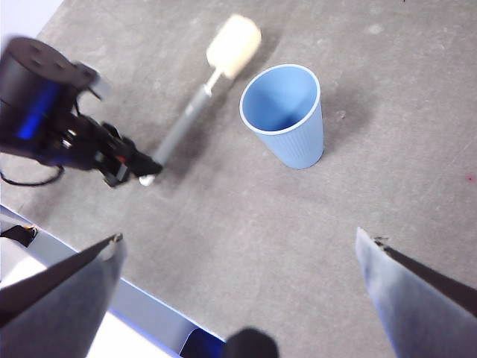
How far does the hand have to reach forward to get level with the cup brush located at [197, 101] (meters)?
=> Roughly 0.387 meters
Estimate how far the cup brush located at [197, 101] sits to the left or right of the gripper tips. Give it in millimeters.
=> Left 68 millimeters
